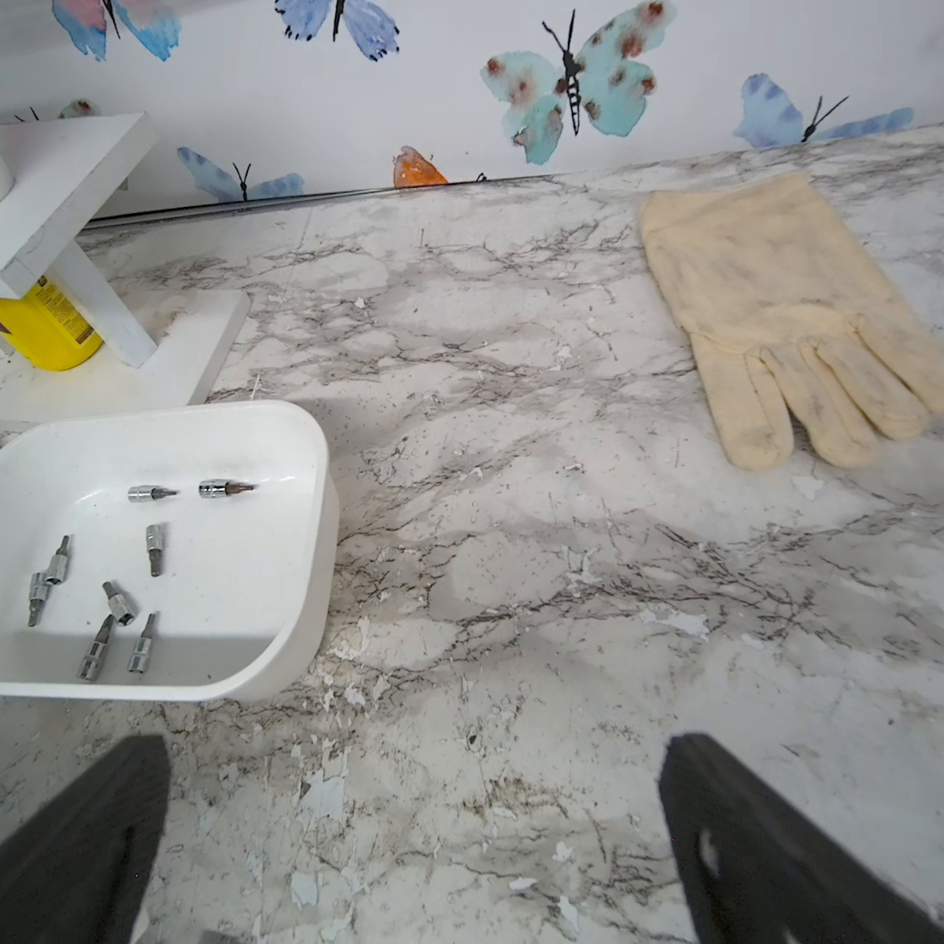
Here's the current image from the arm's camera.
In the camera view, which side of the cream glove, left or right, faces toward the gripper? Answer in JSON.
Answer:
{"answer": "left"}
Suppose a fan blew on the cream glove from the side that faces the centre of the picture. Which way would it get pushed, right or left? Answer in JSON.
Answer:
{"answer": "right"}
